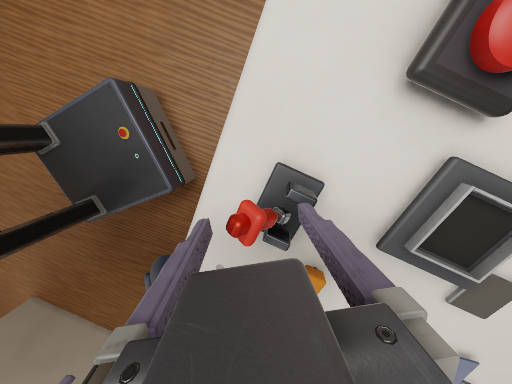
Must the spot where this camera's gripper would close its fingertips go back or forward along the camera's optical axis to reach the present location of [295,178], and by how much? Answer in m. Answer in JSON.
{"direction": "forward", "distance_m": 0.033}

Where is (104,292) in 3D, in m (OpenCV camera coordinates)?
(-1.253, 0.831, 1.496)

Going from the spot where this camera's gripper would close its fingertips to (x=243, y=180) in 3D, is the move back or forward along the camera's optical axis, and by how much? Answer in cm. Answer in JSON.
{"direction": "forward", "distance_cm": 5.5}

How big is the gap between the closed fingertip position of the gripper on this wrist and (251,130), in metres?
0.10

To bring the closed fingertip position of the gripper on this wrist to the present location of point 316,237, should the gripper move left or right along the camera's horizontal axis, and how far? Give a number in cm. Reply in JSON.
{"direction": "right", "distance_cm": 4.1}

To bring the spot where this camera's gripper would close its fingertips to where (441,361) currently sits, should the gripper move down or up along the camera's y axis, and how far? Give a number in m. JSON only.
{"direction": "down", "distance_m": 0.021}

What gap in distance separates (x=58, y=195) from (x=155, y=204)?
71.3 centimetres

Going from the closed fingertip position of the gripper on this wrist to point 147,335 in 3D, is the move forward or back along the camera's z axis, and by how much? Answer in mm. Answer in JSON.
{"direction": "back", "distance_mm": 98}

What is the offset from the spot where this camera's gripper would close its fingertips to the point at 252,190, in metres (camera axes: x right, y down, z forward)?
(-0.003, -0.027, 0.058)

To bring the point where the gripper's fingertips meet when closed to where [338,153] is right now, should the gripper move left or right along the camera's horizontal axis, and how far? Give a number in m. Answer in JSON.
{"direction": "right", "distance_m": 0.091}

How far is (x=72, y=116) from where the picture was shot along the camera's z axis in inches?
29.23

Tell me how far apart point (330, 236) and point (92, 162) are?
104.7cm

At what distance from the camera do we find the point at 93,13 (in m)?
0.84

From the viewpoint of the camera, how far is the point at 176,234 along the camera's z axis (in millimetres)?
1194

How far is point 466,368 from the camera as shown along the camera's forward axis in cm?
25.8

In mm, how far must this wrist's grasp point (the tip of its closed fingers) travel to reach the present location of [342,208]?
116

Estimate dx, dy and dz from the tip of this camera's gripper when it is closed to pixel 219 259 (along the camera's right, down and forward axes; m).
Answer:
(-0.053, 0.075, 0.101)

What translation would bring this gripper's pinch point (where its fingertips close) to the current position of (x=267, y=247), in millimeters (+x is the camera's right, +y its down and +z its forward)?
(17, 52, 82)

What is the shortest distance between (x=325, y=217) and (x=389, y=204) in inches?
2.80

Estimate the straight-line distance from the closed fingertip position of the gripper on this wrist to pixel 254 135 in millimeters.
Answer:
95
